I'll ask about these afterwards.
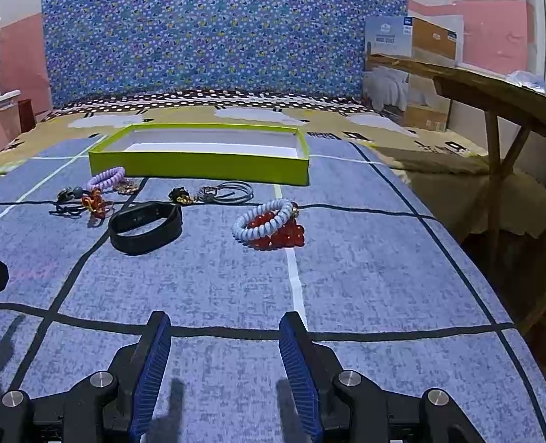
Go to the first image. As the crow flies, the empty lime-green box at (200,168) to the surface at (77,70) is 56.8 inches.
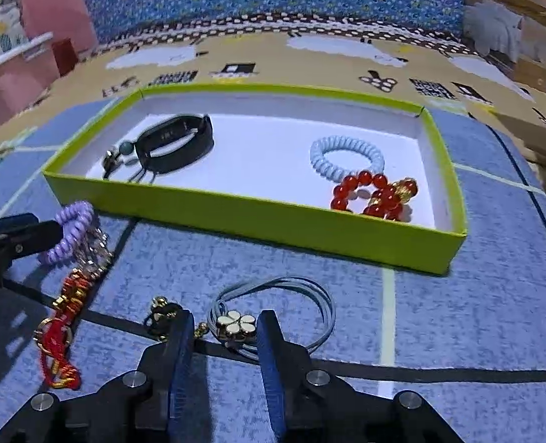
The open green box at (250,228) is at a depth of 6.5 inches.
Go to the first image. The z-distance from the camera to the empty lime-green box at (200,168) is 13.8 inches.
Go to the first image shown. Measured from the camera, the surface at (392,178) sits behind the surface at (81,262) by 8.6 inches.
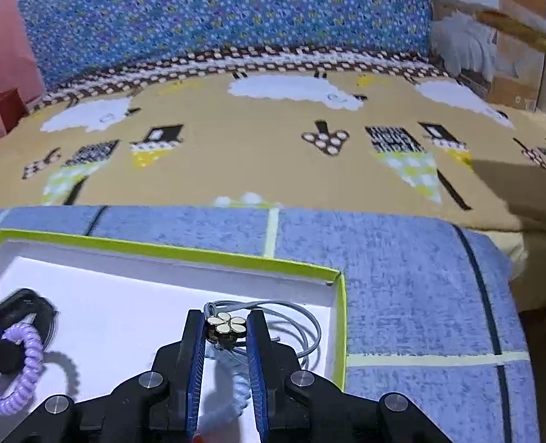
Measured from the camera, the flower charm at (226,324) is 4.8 inches away.
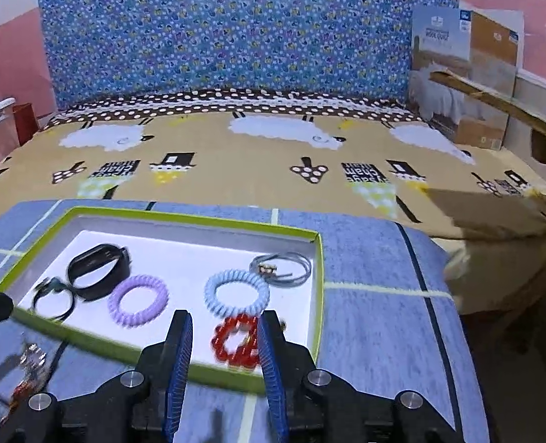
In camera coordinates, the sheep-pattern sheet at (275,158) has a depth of 27.4 inches.
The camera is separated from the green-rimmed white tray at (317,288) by 9.6 inches.
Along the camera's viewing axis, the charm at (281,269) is 11.3 inches out.
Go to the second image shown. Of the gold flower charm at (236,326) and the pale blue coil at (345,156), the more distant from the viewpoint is the pale blue coil.
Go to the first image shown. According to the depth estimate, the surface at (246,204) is 12.0 inches from the camera.
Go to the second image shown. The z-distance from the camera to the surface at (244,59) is 26.2 inches.
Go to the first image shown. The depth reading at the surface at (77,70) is 47.8 inches.
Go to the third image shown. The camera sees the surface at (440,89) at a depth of 31.0 inches.
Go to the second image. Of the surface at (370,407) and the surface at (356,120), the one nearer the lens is the surface at (370,407).
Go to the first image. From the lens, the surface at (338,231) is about 10.8 inches away.
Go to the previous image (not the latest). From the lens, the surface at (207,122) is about 22.4 inches away.
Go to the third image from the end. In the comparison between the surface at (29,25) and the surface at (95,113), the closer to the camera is the surface at (95,113).
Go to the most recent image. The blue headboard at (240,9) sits 41.3 inches from the camera.
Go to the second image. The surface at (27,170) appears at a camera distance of 9.7 inches.
